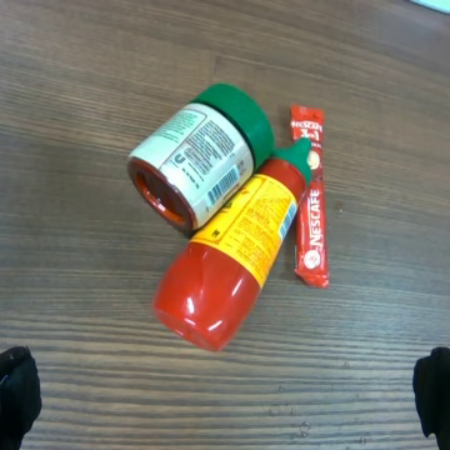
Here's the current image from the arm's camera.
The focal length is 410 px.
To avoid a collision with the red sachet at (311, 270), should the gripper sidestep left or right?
Left
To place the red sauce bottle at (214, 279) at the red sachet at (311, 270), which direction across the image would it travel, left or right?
Right
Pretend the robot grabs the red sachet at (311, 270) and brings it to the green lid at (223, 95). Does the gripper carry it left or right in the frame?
Left
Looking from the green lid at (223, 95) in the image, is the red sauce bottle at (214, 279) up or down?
Down
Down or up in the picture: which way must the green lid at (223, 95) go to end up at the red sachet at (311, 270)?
Down
